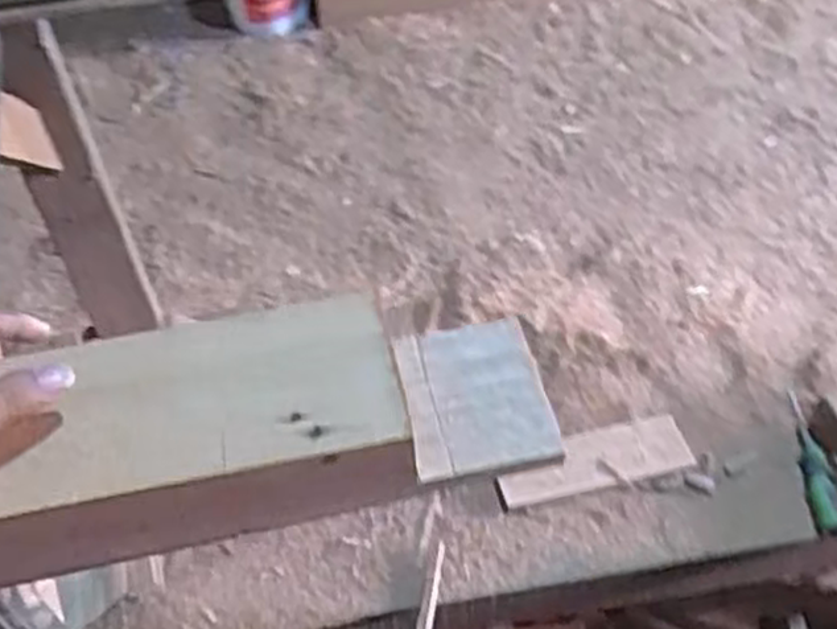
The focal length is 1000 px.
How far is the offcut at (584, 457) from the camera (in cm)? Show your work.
Opposite edges: (497, 484), (685, 439)
True size ≈ 21.4 cm
Apparent size = √((685 − 497)² + (484 − 439)²) = 193 px
Depth = focal length × true size / apparent size = 1000 × 21.4 / 193 = 110.9 cm
